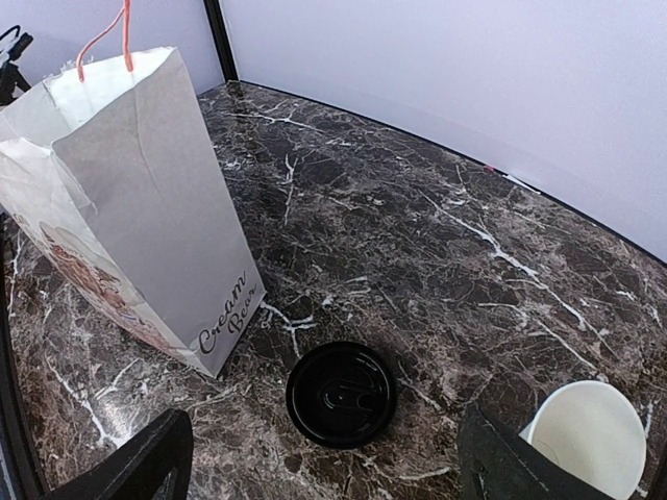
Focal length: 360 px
<question>Right or left: which way to slide the gripper toward the white paper coffee cup near column 586, row 441?</question>
<answer>right</answer>
<question>Using the camera on my hand, how far up or down is the white paper coffee cup near column 586, row 441 from where I point?</question>
<answer>0.104 meters down</answer>
